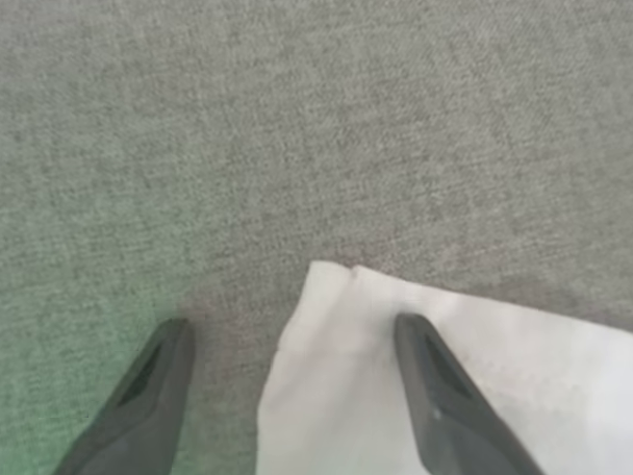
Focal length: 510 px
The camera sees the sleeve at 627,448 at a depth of 103 millimeters.
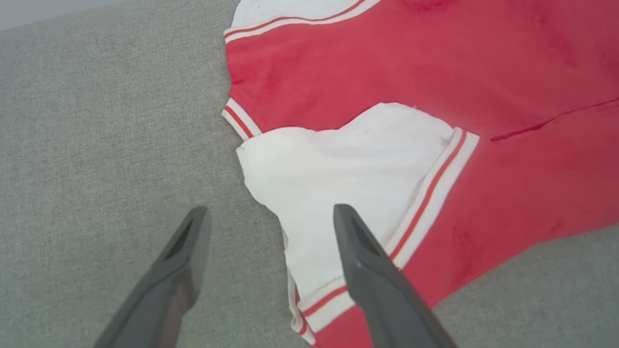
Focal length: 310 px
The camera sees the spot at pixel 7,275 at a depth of 193 millimeters.
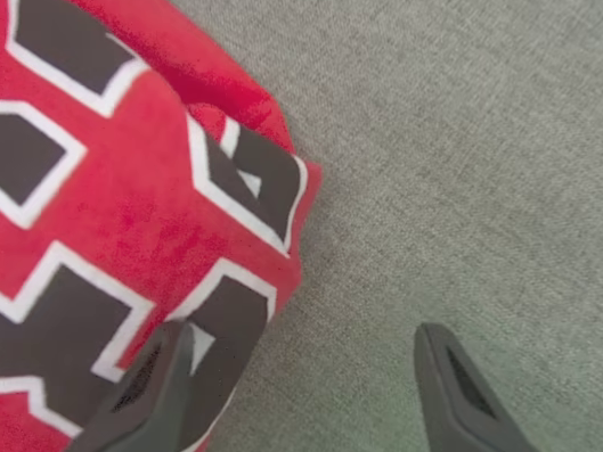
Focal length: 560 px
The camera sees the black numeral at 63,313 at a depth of 90 millimeters.
